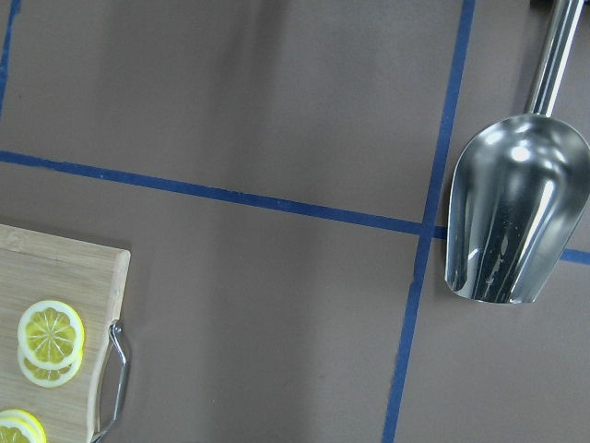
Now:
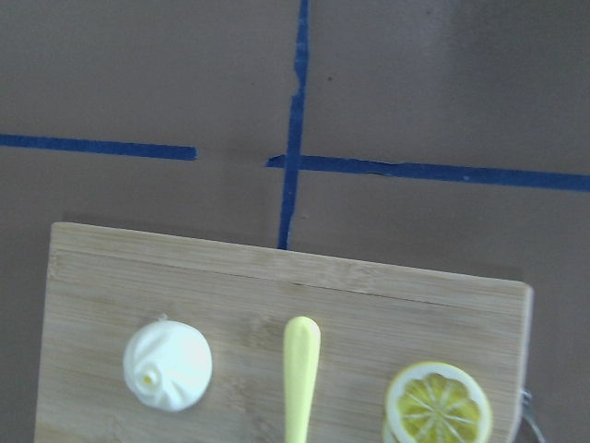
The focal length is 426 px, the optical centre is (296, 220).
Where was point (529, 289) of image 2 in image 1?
[125, 254]
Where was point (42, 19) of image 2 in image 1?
out of view
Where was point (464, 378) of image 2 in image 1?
[68, 312]
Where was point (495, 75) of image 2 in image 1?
[124, 107]
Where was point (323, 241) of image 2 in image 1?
[5, 213]
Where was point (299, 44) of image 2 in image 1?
[1, 68]
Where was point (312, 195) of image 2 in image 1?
[1, 179]
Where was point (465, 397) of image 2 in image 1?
[67, 324]
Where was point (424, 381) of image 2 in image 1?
[43, 313]
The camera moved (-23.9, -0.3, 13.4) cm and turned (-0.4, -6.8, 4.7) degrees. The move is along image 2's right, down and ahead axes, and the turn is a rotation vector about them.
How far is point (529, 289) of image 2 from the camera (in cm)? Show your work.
Match in image 1: (125, 254)
Lens distortion: small
Without the rotation = (125, 254) rotated by (0.4, 6.8, -4.7) degrees = (184, 261)
Parallax in x = 184 - 529 = -345 px
Pixels from centre = 184 - 296 = -112 px
Depth = (focal length * move right - pixels from centre * move ahead) / parallax = (426 * (-23.9) - (-112) * 13.4) / (-345) = (-10181.4 - (-1500.8)) / (-345) = -8680.6 / (-345) = 25.2 cm
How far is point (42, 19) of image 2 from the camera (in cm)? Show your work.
Match in image 1: out of view, so can't triangulate
Depth by eye ~ 34.0 cm
